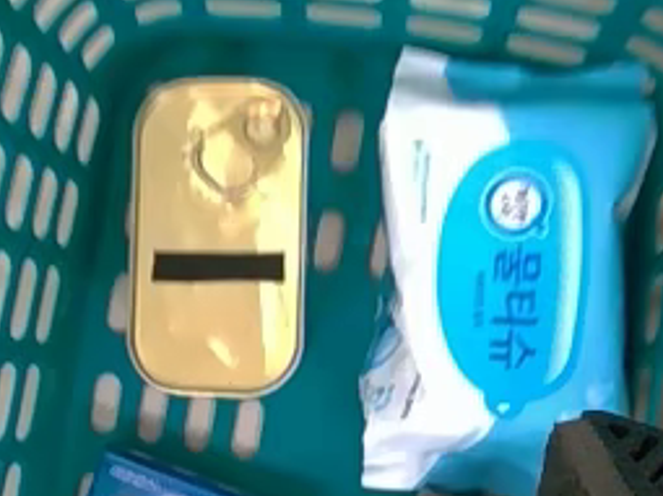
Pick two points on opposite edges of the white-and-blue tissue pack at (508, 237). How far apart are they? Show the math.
Real size: about 13.7 cm
Edges: (490, 489), (521, 70)
Size in the image = sqrt((521 - 490)^2 + (489 - 70)^2) = 420 px
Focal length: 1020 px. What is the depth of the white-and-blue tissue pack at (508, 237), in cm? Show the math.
Depth = focal length * real size / size in the image = 1020 * 13.7 / 420 = 33.3 cm
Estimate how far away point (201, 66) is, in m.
0.360
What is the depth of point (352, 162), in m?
0.366
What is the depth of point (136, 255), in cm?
32.5
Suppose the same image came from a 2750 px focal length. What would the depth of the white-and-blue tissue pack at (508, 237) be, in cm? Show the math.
Depth = focal length * real size / size in the image = 2750 * 13.7 / 420 = 89.7 cm
